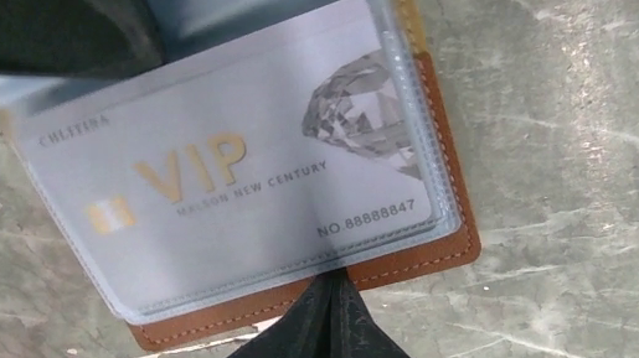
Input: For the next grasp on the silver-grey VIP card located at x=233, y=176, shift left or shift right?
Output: left
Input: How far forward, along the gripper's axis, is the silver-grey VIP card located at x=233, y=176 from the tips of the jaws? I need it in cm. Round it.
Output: approx. 1 cm
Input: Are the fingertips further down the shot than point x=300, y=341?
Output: no
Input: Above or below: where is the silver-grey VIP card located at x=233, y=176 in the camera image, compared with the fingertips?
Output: above
